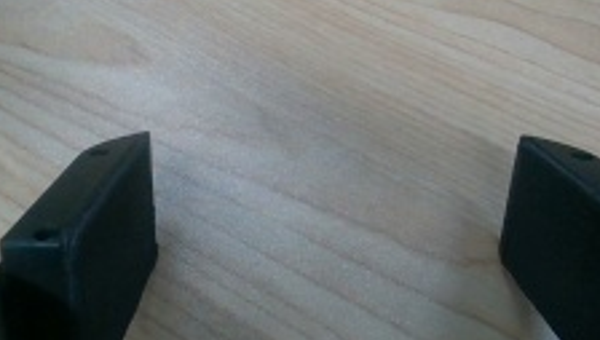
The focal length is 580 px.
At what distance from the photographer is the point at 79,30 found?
131mm

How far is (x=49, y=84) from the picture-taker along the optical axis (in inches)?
4.90

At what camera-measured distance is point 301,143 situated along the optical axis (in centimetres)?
12.0

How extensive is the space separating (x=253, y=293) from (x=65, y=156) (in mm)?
48

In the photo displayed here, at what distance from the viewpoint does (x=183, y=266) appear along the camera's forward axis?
107 millimetres

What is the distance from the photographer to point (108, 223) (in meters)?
0.07

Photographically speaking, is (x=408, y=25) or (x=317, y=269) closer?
(x=317, y=269)

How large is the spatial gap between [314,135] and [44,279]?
2.68 inches

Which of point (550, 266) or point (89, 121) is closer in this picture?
point (550, 266)

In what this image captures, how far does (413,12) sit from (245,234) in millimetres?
68

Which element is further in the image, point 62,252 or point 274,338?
point 274,338

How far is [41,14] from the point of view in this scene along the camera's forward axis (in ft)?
0.44

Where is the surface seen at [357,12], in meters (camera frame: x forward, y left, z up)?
(0.137, -0.013, 0.037)

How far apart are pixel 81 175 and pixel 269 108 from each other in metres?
0.05

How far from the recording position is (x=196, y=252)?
108mm

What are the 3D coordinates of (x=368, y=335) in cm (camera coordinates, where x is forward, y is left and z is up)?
(10.3, -1.2, -2.9)

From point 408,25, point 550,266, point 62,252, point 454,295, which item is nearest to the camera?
point 62,252

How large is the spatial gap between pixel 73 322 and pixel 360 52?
0.290ft

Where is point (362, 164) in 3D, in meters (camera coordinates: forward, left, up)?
(0.118, -0.012, 0.001)

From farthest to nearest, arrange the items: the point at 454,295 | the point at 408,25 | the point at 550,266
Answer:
the point at 408,25
the point at 454,295
the point at 550,266

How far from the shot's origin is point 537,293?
9.3 cm

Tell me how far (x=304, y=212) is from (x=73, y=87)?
5.8cm

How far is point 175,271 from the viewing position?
0.11 m
